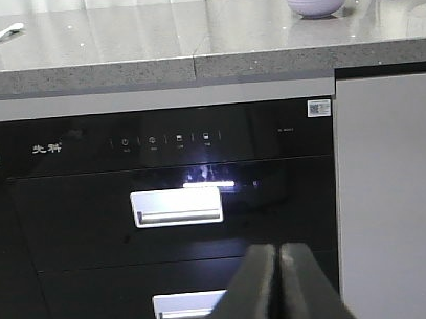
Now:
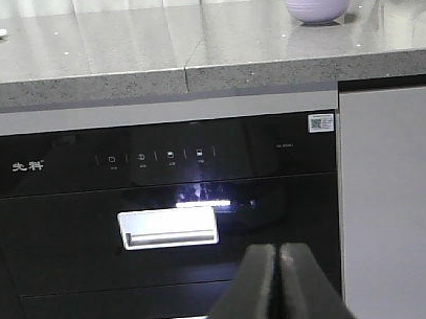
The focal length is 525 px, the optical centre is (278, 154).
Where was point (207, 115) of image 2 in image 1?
[213, 101]
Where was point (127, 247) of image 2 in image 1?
[138, 225]
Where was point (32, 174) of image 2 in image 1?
[51, 156]
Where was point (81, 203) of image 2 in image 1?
[95, 183]
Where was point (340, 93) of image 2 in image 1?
[337, 80]
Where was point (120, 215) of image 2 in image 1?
[132, 195]
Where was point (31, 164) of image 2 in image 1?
[50, 147]
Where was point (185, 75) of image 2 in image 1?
[193, 63]
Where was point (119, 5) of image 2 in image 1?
[128, 1]
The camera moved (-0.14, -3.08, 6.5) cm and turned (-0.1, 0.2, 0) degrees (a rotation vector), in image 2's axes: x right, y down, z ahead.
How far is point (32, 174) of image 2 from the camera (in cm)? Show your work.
Match in image 1: (51, 156)
Lens distortion: small
Corrected for the turn = (51, 156) rotated by (0.1, -0.2, 0) degrees = (49, 155)
Parallax in y = 155 - 174 = -19 px
Pixels from centre = 155 - 154 = 1 px
Depth = (focal length * move down - pixels from centre * move ahead) / parallax = (525 * (-3.08) - 1 * 6.5) / (-19) = (-1617 - 6.5) / (-19) = -1623.5 / (-19) = 85.4 cm
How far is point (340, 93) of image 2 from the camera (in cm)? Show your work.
Match in image 1: (337, 80)
Lens distortion: small
Corrected for the turn = (337, 80) rotated by (0.1, -0.2, 0) degrees = (335, 79)
Parallax in y = 79 - 93 = -14 px
Pixels from centre = 79 - 154 = -75 px
Depth = (focal length * move down - pixels from centre * move ahead) / parallax = (525 * (-3.08) - (-75) * 6.5) / (-14) = (-1617 - (-487.5)) / (-14) = -1129.5 / (-14) = 80.7 cm
